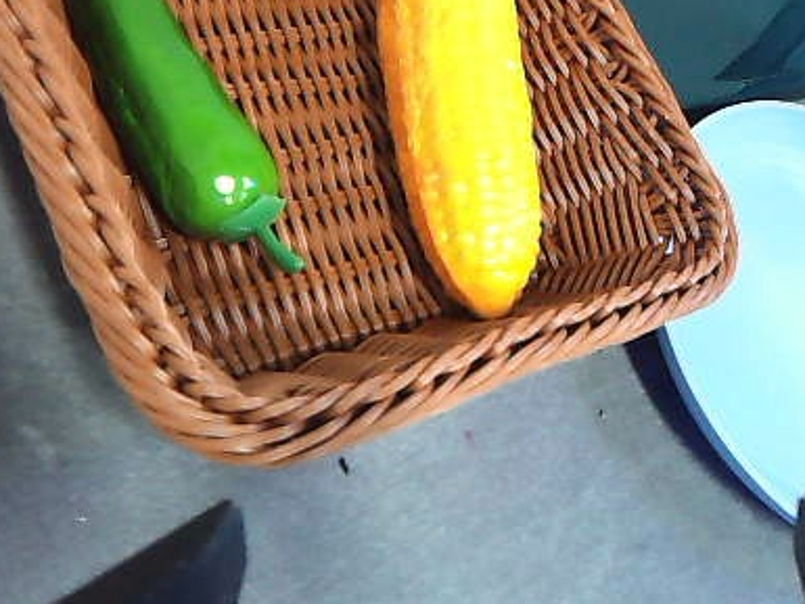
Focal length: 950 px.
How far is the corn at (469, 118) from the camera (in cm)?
30.3
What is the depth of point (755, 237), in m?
0.407
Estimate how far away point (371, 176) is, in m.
0.313
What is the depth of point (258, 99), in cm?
30.4
